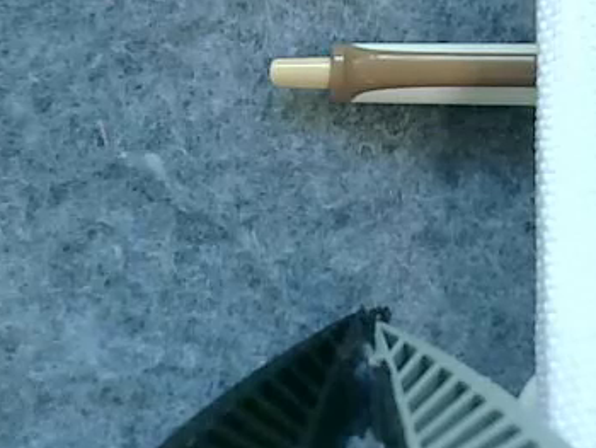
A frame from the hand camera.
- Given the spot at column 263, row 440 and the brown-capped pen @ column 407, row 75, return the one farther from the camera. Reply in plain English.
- Probably the brown-capped pen @ column 407, row 75.
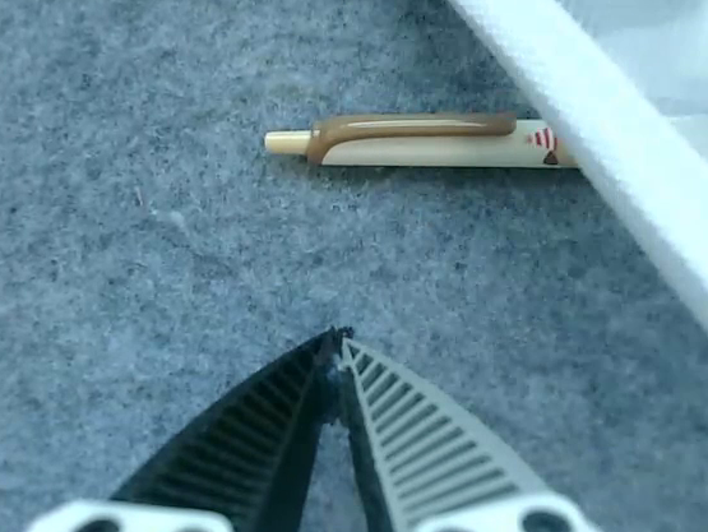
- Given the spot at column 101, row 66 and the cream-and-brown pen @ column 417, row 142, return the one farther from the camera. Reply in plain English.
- Probably the spot at column 101, row 66.
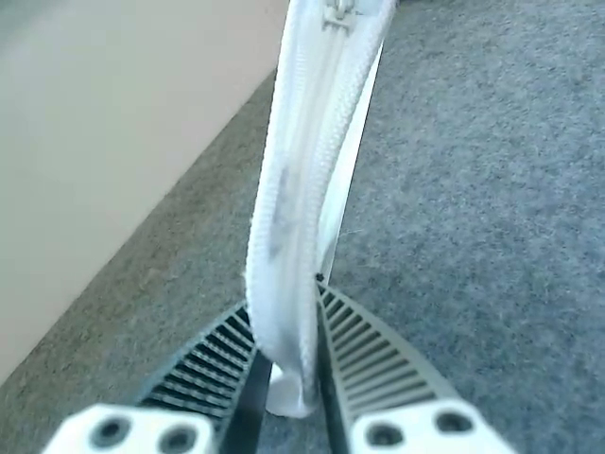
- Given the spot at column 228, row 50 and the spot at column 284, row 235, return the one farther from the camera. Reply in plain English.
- Probably the spot at column 228, row 50.
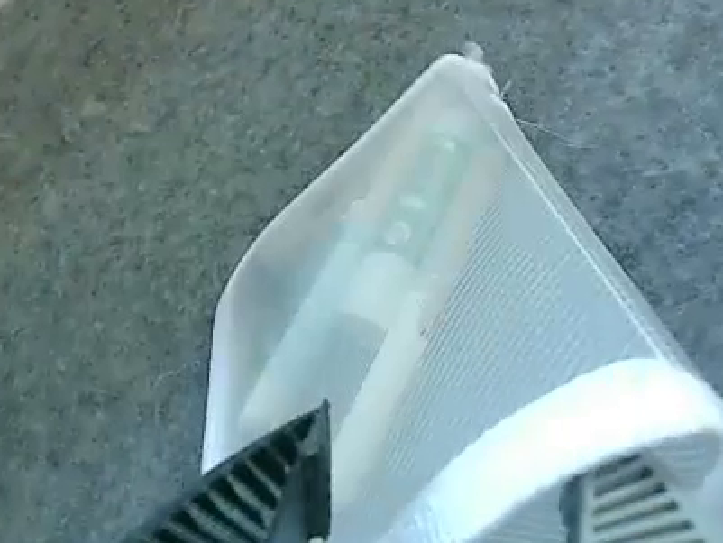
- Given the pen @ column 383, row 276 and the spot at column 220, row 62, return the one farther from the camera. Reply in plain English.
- Probably the spot at column 220, row 62.
